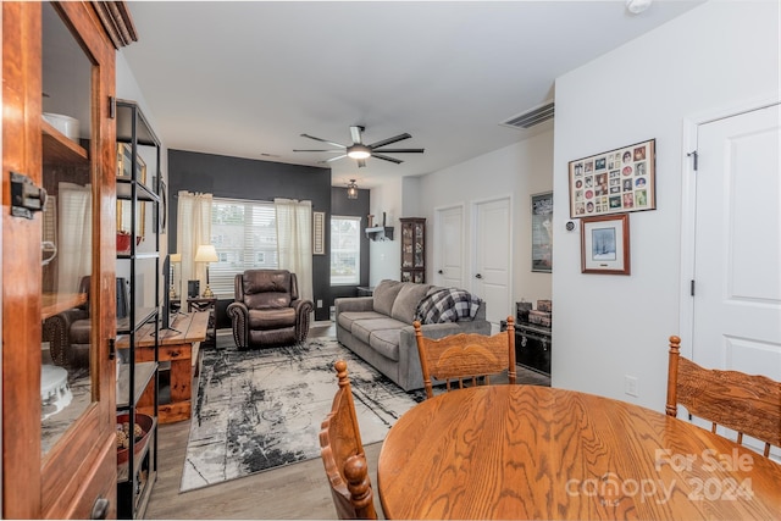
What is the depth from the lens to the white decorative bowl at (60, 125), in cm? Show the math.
Edges: (43, 113), (79, 137)
Actual span across the view ≈ 10.7 cm
Apparent span = √((79 - 43)² + (137 - 113)²) = 43 px
Focal length ≈ 360 px
Depth = focal length × actual span / apparent span = 360 × 10.7 / 43 = 89.6 cm
